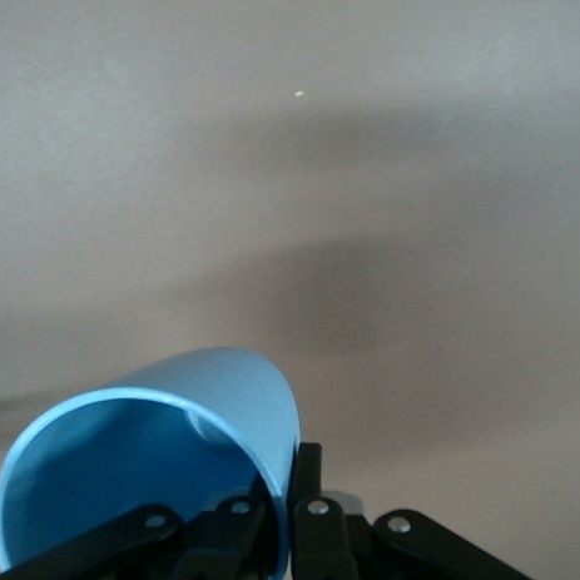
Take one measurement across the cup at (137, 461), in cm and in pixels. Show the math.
True size ≈ 6.8 cm
Opposite edges: (10, 447), (290, 479)
Size in the image = √((290 − 10)² + (479 − 447)²) = 282 px
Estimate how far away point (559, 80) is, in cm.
32.3
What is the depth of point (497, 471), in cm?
42.6
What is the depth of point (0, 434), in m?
0.323
